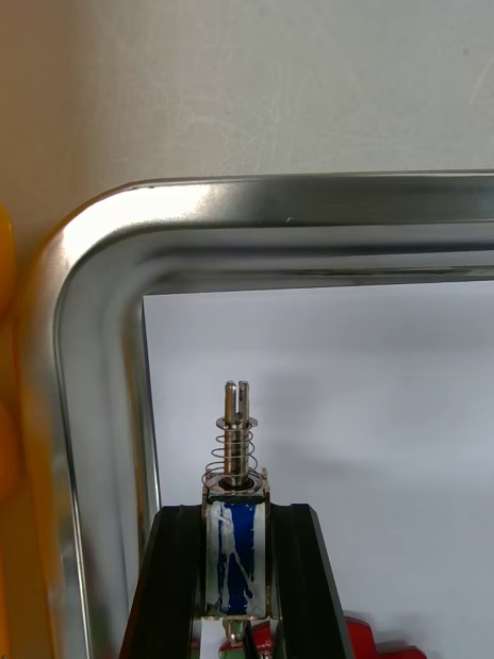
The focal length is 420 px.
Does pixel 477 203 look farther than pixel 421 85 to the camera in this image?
No

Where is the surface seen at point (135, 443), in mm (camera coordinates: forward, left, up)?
(130, 35, -36)

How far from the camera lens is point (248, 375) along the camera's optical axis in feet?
0.434

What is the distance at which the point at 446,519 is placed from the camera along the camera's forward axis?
0.464 feet

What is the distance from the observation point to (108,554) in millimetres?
121

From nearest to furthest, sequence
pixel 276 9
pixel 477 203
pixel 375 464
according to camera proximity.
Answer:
pixel 477 203 < pixel 276 9 < pixel 375 464

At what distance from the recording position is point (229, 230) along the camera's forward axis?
0.318ft

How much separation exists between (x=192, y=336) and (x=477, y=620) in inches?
5.50

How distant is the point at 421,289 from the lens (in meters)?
0.128

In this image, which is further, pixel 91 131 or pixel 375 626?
pixel 375 626

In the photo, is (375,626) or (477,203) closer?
(477,203)

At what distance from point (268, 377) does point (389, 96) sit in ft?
0.297

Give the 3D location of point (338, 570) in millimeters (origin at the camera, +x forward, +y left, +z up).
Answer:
(144, -31, -82)

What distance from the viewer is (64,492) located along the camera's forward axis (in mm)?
109

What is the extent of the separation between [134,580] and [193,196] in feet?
0.392

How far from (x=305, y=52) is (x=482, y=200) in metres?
0.067

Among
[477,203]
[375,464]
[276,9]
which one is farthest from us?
[375,464]

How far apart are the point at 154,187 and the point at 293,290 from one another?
0.172 feet

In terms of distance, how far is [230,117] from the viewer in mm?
121

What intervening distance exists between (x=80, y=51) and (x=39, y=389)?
0.317 ft

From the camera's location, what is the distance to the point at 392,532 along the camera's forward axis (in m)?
0.142

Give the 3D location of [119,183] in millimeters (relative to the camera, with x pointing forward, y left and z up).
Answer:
(123, 38, 44)

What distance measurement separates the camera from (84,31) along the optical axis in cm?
11.6
